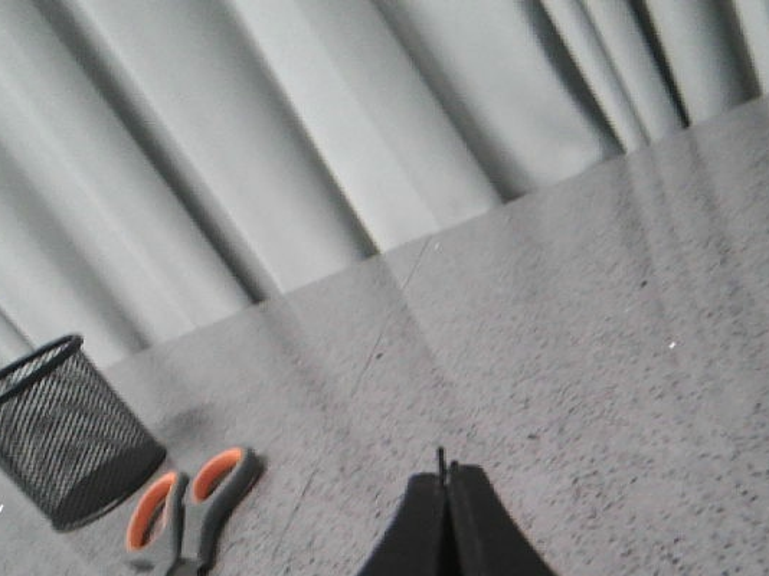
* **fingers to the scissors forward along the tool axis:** 20.0 cm.
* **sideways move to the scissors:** Left 13.5 cm.
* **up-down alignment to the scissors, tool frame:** Down 14.7 cm.
